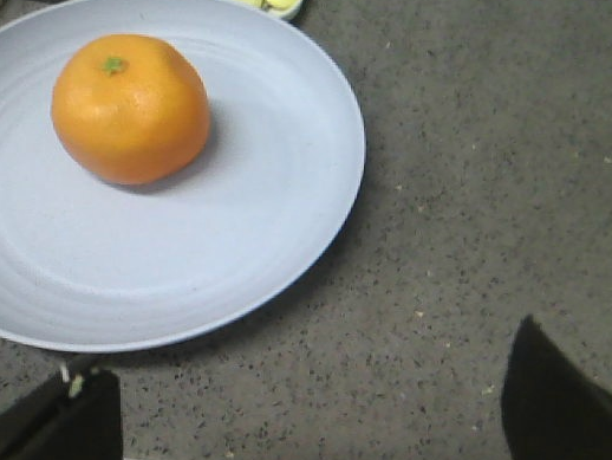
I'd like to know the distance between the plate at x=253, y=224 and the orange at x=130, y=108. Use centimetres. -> roughly 7.9 centimetres
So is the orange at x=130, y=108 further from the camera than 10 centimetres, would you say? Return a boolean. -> True
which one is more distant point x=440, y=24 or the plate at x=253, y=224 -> Point x=440, y=24, by depth.
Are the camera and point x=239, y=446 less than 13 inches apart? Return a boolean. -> True
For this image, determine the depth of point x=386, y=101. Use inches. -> 13.5 inches from the camera.
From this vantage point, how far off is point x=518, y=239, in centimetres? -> It's roughly 29.4 centimetres from the lens.
